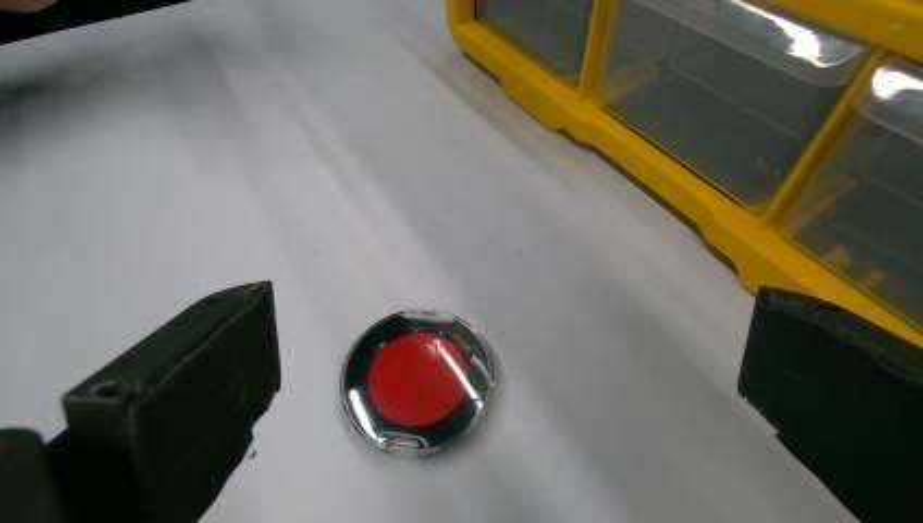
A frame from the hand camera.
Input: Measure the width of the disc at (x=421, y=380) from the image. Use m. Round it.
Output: 0.06m.
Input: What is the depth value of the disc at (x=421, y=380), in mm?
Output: 191mm.
